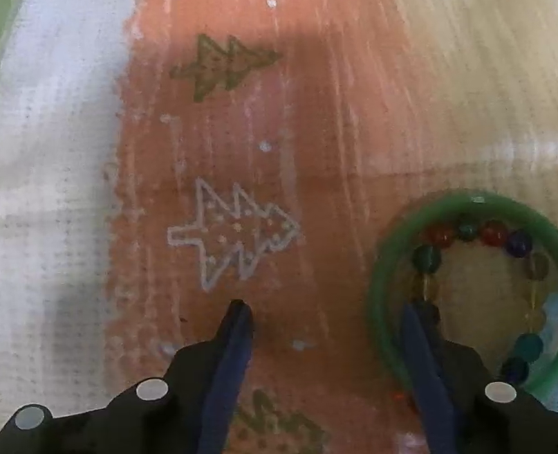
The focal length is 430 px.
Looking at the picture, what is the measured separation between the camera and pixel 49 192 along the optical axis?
0.451ft

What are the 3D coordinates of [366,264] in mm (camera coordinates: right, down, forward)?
(27, 12, 132)

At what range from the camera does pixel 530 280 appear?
0.124m

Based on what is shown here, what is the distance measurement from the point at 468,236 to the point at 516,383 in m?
0.051

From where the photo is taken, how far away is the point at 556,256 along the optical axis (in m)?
0.122

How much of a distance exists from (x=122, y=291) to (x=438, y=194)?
0.108 m

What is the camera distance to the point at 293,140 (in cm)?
14.3

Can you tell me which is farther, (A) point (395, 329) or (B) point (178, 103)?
(B) point (178, 103)

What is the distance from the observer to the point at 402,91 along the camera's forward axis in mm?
146

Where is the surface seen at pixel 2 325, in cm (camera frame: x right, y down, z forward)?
(-9.9, 3.5, 12.4)

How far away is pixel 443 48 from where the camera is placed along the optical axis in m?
0.150

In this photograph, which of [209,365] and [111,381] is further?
[111,381]

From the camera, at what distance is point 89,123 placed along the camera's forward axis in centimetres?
14.5

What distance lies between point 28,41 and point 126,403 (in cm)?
16.8

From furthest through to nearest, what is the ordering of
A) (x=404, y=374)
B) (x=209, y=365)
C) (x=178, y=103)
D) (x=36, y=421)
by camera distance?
(x=178, y=103) > (x=404, y=374) > (x=209, y=365) > (x=36, y=421)

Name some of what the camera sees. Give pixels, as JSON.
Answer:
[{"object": "multicoloured bead bracelet", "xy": [491, 232]}]

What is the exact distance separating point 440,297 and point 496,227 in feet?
0.101

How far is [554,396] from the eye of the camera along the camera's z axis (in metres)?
0.114
